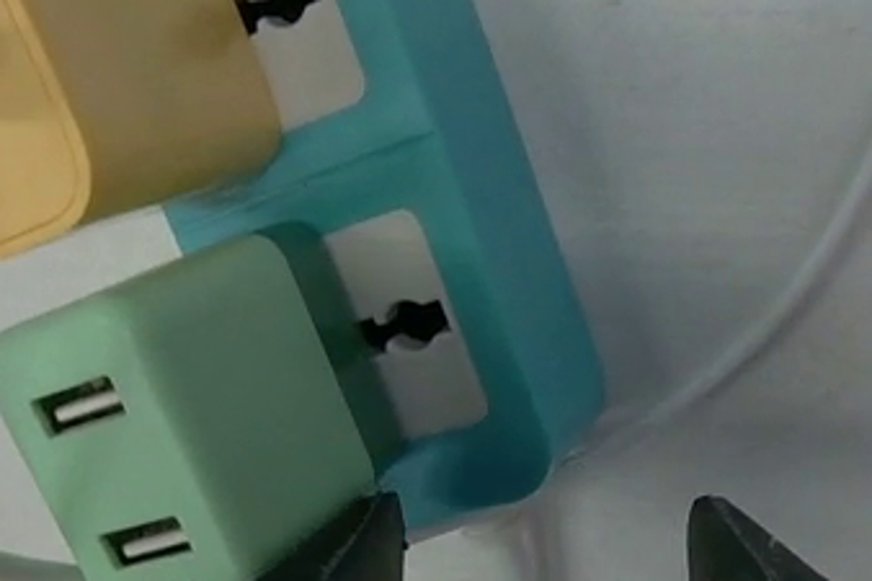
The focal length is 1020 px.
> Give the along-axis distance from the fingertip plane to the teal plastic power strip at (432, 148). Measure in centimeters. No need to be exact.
4 cm
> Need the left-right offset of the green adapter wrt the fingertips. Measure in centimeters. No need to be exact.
left: 4 cm
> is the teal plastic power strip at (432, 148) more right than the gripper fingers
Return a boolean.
false
